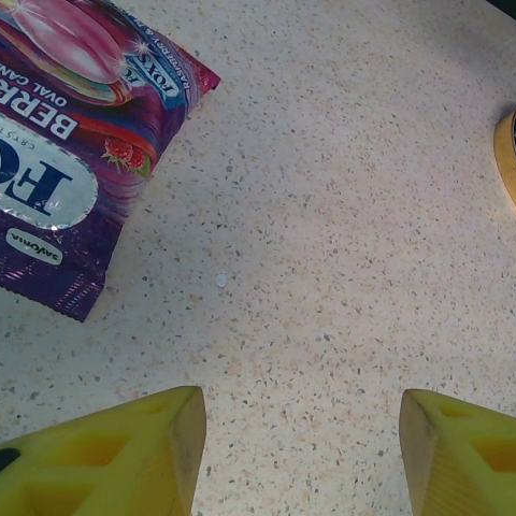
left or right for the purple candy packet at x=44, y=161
left
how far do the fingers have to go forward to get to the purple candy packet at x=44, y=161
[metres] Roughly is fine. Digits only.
0.11
